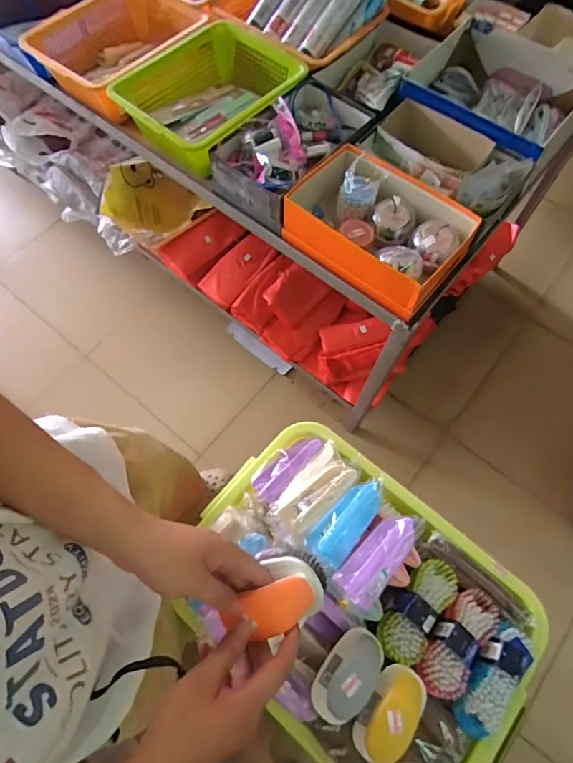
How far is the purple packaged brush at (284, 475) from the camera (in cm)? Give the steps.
Edges: (257, 497), (317, 438)
True size across the view ~ 14.1 cm
Apparent size = sqrt((317 - 257)**2 + (497 - 438)**2) = 84 px
Focal length ~ 440 px
Depth = focal length * true size / apparent size = 440 * 14.1 / 84 = 73.9 cm
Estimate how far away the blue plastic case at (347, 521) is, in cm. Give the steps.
Edges: (380, 485), (316, 558)
True size across the view ~ 14.0 cm
Apparent size = sqrt((380 - 316)**2 + (558 - 485)**2) = 97 px
Depth = focal length * true size / apparent size = 440 * 14.0 / 97 = 63.5 cm
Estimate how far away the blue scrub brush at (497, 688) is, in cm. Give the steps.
Edges: (519, 630), (465, 735)
True size across the view ~ 16.0 cm
Apparent size = sqrt((519 - 465)**2 + (735 - 630)**2) = 118 px
Depth = focal length * true size / apparent size = 440 * 16.0 / 118 = 59.7 cm
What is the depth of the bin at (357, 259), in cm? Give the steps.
Edges: (300, 179), (446, 278)
True size across the view ~ 34.3 cm
Apparent size = sqrt((446 - 300)**2 + (278 - 179)**2) = 176 px
Depth = focal length * true size / apparent size = 440 * 34.3 / 176 = 85.7 cm
